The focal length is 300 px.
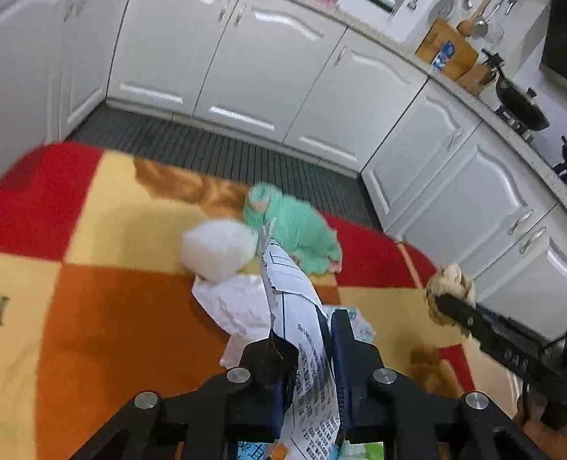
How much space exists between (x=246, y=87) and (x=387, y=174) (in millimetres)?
768

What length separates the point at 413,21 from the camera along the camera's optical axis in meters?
1.41

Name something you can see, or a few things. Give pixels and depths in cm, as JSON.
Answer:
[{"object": "white wad", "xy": [216, 249], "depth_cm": 22.9}, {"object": "green cloth", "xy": [294, 225], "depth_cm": 25.8}, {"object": "white printed wrapper", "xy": [298, 298], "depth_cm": 9.7}]

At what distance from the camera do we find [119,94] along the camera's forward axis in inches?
45.47

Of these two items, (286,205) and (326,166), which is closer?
(286,205)

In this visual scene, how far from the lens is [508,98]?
0.92 metres

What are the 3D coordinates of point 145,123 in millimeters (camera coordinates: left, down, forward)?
(633, -486, 1218)

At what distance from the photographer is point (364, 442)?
0.06 metres

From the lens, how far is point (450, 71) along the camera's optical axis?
1.33 metres

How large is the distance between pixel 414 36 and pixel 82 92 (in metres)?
1.76

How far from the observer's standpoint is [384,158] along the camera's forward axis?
1.43 metres

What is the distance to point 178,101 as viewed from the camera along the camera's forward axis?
1.24 m

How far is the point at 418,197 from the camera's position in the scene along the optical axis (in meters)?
1.13

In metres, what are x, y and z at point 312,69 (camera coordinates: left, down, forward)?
(-0.112, -0.698, 1.176)

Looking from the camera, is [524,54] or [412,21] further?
[412,21]

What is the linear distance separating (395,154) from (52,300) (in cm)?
142.6

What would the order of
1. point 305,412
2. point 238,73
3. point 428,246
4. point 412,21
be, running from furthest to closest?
point 412,21, point 238,73, point 428,246, point 305,412

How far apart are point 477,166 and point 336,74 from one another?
2.342 ft
